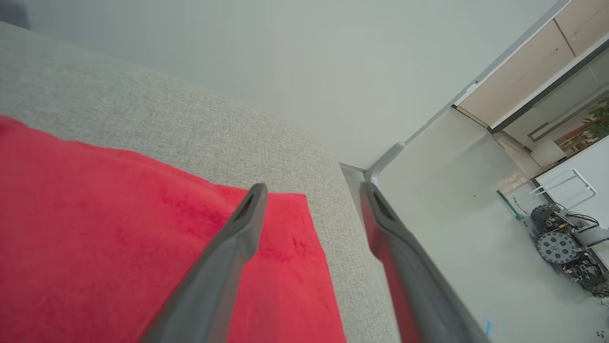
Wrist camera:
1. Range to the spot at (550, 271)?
159.5 cm
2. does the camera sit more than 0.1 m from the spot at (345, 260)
yes
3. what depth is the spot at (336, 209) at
25.4 cm
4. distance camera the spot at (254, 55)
50.3 cm
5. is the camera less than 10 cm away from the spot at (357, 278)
no
